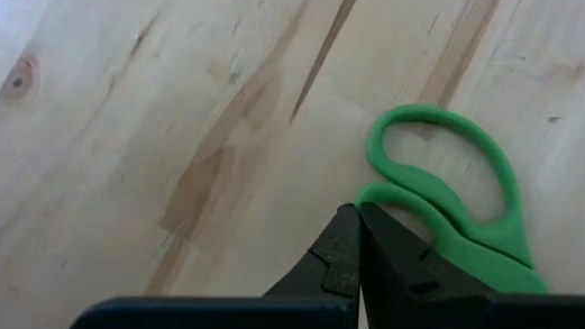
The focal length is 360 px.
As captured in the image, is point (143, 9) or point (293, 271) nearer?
point (293, 271)

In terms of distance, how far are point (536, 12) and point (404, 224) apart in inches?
3.34

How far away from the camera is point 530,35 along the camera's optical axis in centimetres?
11.5

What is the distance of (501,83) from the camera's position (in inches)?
4.54

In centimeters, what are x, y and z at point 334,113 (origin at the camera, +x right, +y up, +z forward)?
(1.4, 1.6, 11.8)

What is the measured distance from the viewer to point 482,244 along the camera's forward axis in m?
0.111

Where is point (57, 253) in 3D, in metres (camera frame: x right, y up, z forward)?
(-0.073, -0.028, 0.120)

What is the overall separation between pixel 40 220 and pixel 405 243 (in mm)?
112

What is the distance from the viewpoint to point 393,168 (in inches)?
4.50

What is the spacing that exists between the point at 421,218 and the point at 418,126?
0.098 ft

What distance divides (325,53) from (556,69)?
3.10 inches

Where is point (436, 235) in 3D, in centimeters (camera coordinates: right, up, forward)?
(4.6, -2.2, 11.3)

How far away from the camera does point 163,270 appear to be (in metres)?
0.118

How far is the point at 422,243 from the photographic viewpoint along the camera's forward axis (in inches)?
2.95

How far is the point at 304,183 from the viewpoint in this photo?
0.117 meters

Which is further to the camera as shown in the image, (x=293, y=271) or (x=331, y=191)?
(x=331, y=191)

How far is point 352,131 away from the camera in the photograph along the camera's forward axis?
0.384 feet

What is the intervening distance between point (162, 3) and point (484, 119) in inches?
4.44

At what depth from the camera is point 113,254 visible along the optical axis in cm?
11.9

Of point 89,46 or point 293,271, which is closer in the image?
point 293,271

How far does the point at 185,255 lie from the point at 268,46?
72 mm
